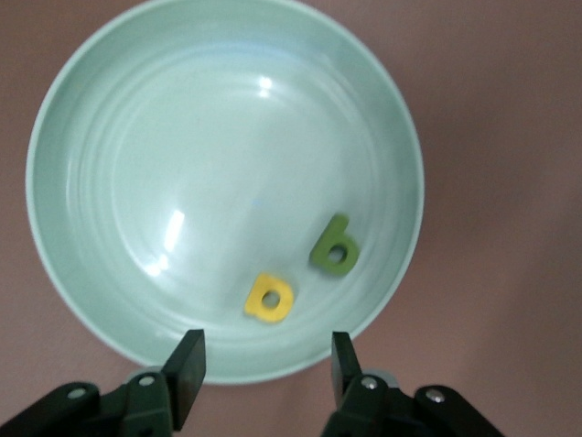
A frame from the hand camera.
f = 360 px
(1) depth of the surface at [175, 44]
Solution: 18.0 centimeters.
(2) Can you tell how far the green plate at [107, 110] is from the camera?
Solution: 18.3 centimeters.
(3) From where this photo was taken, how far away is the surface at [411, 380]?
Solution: 21.9 centimeters.
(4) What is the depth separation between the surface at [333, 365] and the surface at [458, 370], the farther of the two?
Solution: 7.5 centimeters.
